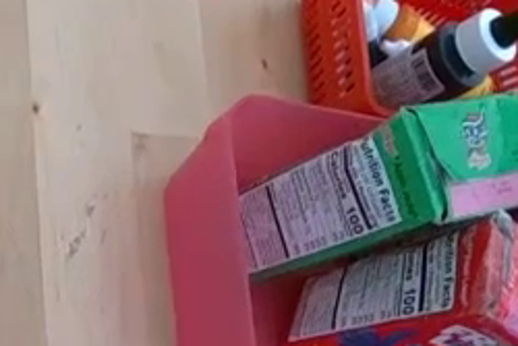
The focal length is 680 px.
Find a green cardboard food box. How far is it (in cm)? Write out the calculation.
Pixel: (442, 168)
Edge pixels: (372, 133), (401, 234)
Apparent span = √((401 − 372)² + (234 − 133)²) = 105 px
Physical span ≈ 3.7 cm
Depth = focal length × physical span ÷ apparent span = 680 × 3.7 ÷ 105 = 24.0 cm
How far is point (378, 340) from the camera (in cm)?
28.0
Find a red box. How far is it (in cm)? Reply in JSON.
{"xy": [465, 303], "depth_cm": 23.6}
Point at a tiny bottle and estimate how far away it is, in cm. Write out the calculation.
Pixel: (442, 67)
Edge pixels: (449, 24), (481, 82)
Apparent span = √((481 − 449)² + (82 − 24)²) = 66 px
Physical span ≈ 3.2 cm
Depth = focal length × physical span ÷ apparent span = 680 × 3.2 ÷ 66 = 33.0 cm
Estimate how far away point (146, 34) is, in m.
0.33
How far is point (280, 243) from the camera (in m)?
0.29
